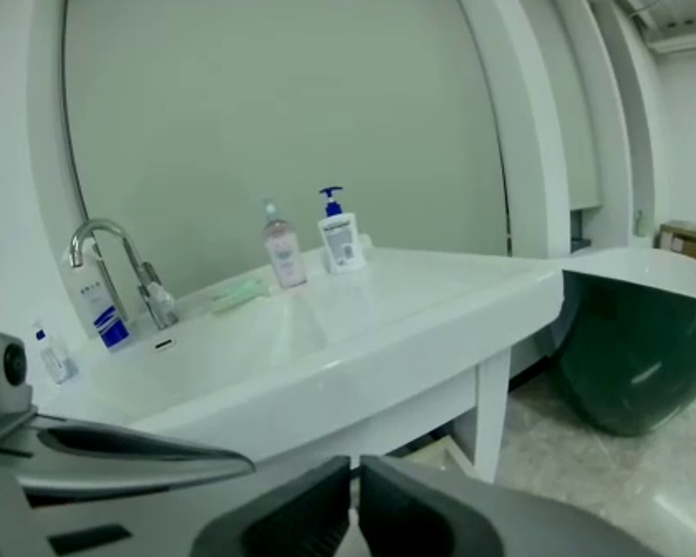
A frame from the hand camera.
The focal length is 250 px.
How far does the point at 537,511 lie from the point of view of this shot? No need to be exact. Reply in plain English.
Around 3 centimeters.

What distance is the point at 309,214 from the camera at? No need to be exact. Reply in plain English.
That's 77 centimeters.

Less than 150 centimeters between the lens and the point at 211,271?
Yep

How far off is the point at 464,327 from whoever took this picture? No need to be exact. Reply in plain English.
That's 15 centimeters.

